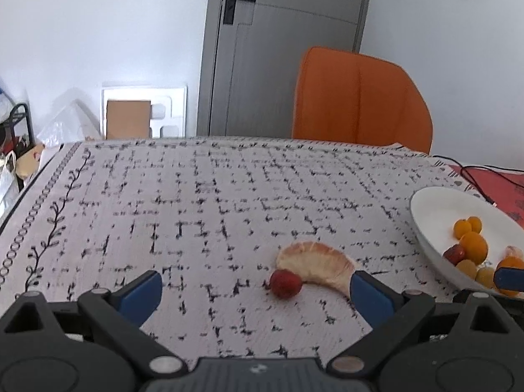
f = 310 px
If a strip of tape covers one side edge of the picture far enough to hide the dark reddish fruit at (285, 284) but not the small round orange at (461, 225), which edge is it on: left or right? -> left
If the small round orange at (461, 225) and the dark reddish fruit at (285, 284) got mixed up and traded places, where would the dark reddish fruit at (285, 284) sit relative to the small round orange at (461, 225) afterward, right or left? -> right
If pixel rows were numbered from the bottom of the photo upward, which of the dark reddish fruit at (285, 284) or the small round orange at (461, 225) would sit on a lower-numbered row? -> the dark reddish fruit
